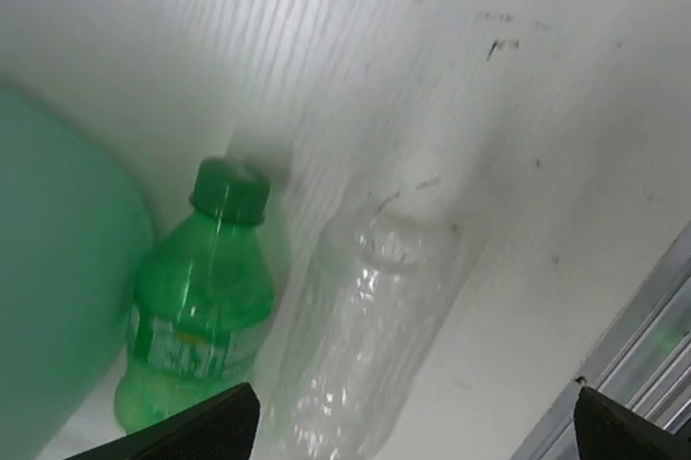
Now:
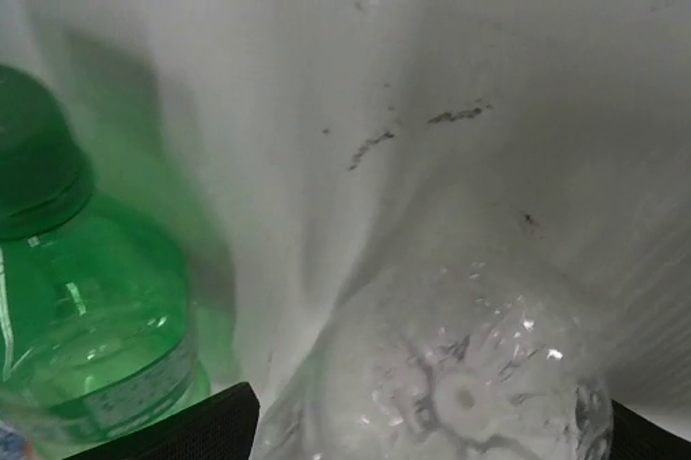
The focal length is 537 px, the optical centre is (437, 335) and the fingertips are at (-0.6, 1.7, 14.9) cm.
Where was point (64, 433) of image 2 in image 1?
[208, 363]
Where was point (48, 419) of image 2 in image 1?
[208, 345]
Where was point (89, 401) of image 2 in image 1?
[231, 337]
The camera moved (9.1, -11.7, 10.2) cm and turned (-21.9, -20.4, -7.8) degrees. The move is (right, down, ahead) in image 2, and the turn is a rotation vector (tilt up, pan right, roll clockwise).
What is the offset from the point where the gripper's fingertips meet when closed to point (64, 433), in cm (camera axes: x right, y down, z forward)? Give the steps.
In image 1: (208, 363)
Lens distortion: small
With the camera's turn undone = (208, 363) rotated by (21.9, 20.4, 7.8) degrees = (419, 137)
Disparity in x = 419 - 64 = 355 px
Pixels from centre = 419 - 437 = -18 px
Depth = (focal length * move right - pixels from centre * move ahead) / disparity = (537 * 9.1 - (-18) * 10.2) / 355 = (4886.7 - (-183.6)) / 355 = 5070.3 / 355 = 14.3 cm
Right of the camera: about -10.1 cm
Down from the camera: about 2.6 cm
From the fingertips = (right, down, depth) - fingertips = (-10.1, 2.6, 14.3) - (-0.6, 1.7, 14.9) = (-9.5, 0.9, -0.6) cm
Would closing now pinch that exact spot? no
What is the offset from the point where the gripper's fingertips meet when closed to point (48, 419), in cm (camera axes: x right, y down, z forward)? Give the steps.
In image 1: (208, 345)
Lens distortion: small
With the camera's turn undone = (208, 345) rotated by (21.9, 20.4, 7.8) degrees = (419, 118)
Disparity in x = 419 - 48 = 371 px
Pixels from centre = 419 - 437 = -18 px
Depth = (focal length * move right - pixels from centre * move ahead) / disparity = (537 * 9.1 - (-18) * 10.2) / 371 = (4886.7 - (-183.6)) / 371 = 5070.3 / 371 = 13.7 cm
Right of the camera: about -10.1 cm
Down from the camera: about 2.2 cm
From the fingertips = (right, down, depth) - fingertips = (-10.1, 2.2, 13.7) - (-0.6, 1.7, 14.9) = (-9.5, 0.5, -1.2) cm
Would closing now pinch that exact spot? no
